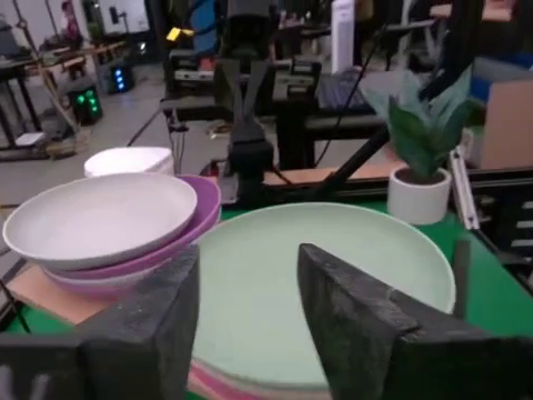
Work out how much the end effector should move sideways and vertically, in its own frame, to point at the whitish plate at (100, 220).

Shift 159 millimeters left and 118 millimeters down.

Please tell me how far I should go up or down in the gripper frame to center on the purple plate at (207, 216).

The gripper should go 80 millimeters down.

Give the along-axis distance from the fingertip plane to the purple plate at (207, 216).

240 millimeters.

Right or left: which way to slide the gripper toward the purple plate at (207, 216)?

Left, that's it.

